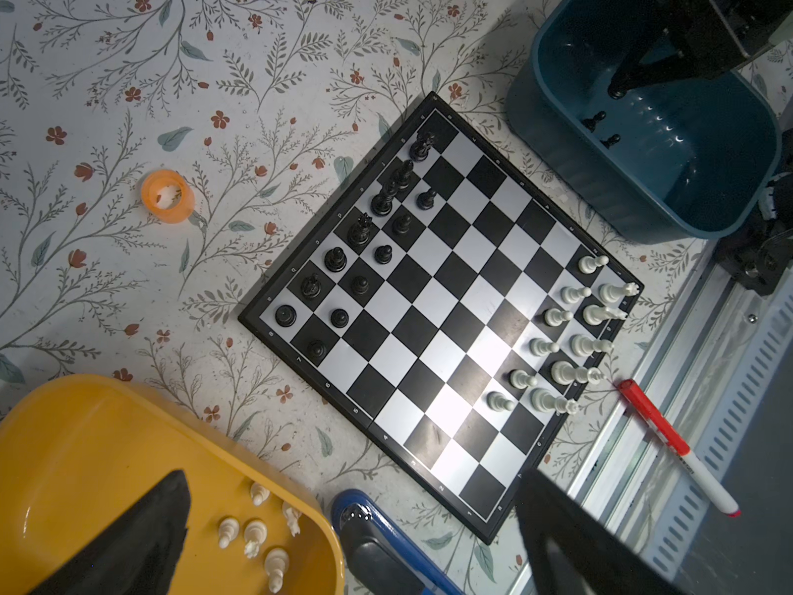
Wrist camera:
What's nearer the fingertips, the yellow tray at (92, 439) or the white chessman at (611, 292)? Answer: The yellow tray.
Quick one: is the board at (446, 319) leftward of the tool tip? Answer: No.
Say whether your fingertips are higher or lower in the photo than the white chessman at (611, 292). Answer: Lower.
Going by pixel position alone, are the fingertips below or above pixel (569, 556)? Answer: Above.
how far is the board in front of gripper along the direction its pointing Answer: 0.203 m.
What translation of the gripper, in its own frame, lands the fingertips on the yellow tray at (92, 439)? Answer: 0.208 m left, then 0.128 m down, then 0.134 m forward.
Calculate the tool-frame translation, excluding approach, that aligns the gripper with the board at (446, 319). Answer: 0.089 m right, then 0.066 m down.
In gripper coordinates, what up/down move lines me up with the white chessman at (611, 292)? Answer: 0.052 m down.
